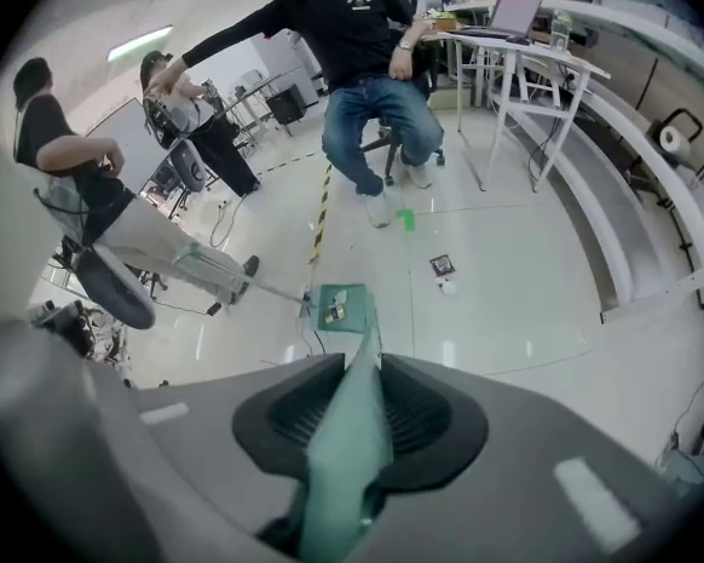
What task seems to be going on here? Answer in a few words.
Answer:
sweeping up litter
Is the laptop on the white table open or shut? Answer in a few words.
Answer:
open
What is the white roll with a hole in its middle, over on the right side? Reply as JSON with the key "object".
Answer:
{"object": "paper roll"}
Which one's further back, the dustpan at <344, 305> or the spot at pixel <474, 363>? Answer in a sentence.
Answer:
The more distant is the dustpan at <344, 305>.
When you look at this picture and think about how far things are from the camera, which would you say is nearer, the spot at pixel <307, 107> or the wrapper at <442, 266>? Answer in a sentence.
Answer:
It's the wrapper at <442, 266>.
